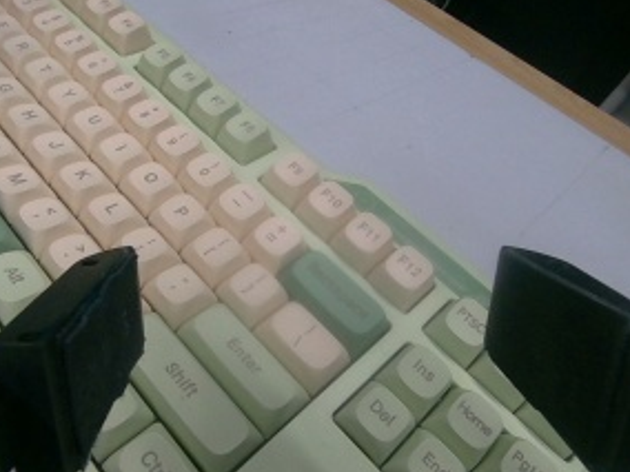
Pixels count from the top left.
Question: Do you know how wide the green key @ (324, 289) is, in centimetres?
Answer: 1.7

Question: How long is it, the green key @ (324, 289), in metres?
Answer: 0.036

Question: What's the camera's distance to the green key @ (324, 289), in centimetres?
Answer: 15.7

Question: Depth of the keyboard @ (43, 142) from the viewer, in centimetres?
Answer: 17.5

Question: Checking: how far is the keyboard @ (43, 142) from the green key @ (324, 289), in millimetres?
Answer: 115

